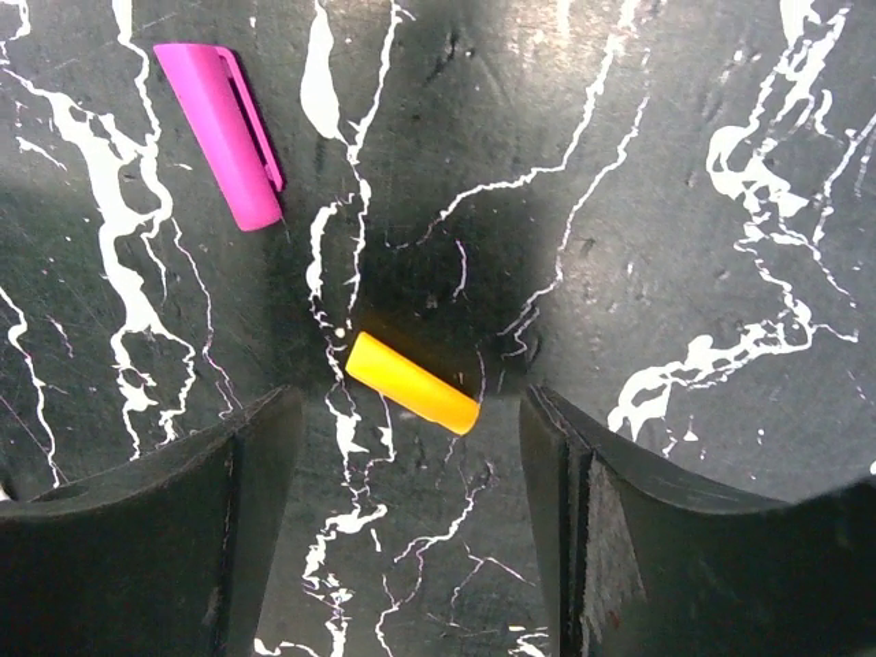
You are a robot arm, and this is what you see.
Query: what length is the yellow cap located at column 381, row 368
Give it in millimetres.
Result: 41 millimetres, roughly.
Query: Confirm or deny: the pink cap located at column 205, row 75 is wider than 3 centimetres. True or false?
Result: false
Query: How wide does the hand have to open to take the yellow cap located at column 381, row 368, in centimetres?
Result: About 1.2 centimetres.
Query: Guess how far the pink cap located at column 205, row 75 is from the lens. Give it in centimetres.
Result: Around 11.3 centimetres.
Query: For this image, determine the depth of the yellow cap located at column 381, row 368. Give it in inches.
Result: Depth: 5.9 inches.
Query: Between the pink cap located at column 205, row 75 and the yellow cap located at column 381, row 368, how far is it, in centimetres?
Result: Somewhere around 8.1 centimetres.
